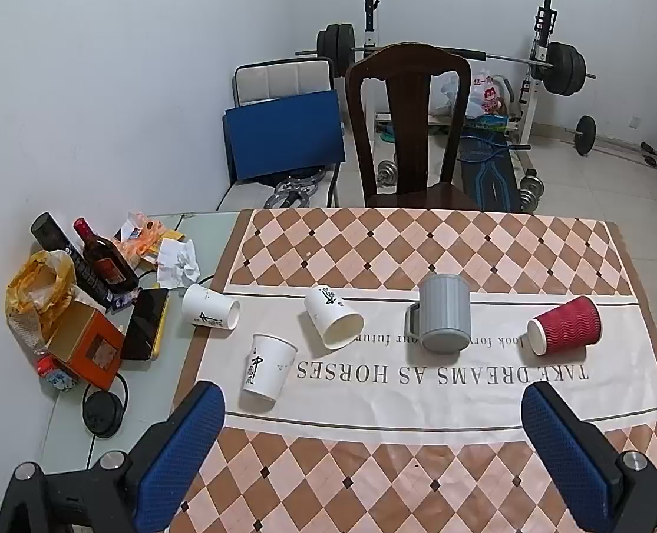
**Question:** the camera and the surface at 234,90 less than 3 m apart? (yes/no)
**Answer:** yes

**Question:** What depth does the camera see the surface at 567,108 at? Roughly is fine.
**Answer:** around 2.0 m

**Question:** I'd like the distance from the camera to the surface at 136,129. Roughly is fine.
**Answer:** around 0.8 m

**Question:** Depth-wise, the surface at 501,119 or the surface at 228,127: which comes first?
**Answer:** the surface at 228,127

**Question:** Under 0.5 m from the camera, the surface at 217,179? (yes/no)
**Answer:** no

